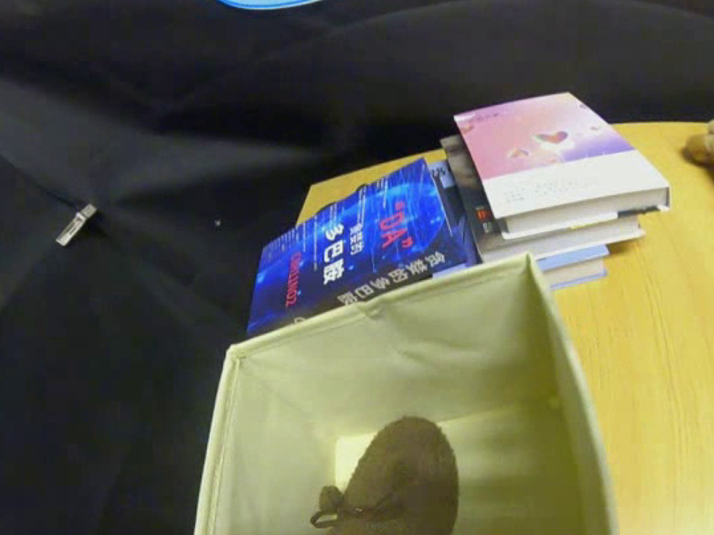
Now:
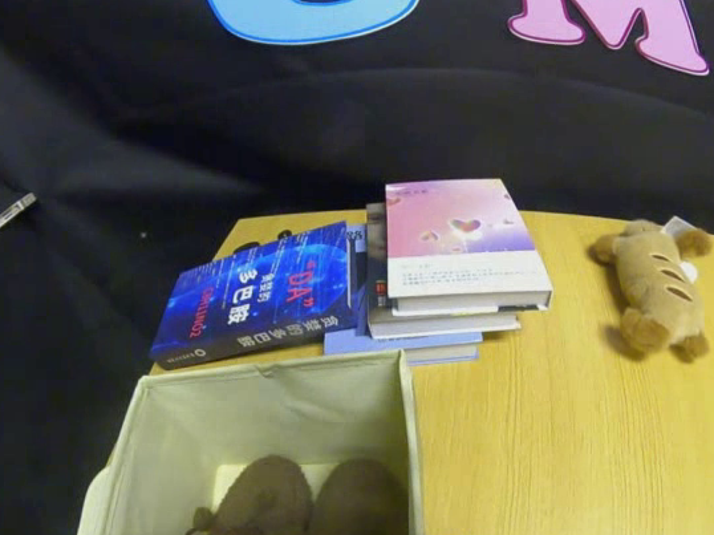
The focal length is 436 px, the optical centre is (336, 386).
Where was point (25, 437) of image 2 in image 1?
[139, 443]
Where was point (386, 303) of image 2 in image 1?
[494, 227]
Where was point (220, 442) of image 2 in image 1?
[335, 409]
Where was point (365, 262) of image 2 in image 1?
[457, 194]
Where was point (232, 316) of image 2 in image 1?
[327, 275]
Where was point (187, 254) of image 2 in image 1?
[269, 230]
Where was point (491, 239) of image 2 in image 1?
[585, 146]
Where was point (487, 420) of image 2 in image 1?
[636, 344]
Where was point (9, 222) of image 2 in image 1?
[75, 236]
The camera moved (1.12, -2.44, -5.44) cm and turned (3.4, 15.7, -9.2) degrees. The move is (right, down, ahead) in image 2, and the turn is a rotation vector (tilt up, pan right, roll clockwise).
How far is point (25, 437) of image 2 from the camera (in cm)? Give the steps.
Same point in image 1: (139, 443)
Lens distortion: too large to triangulate
Depth by eye ≈ 72.3 cm
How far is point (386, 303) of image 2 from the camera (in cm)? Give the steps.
Same point in image 1: (494, 227)
Lens distortion: too large to triangulate
Depth by eye ≈ 42.7 cm
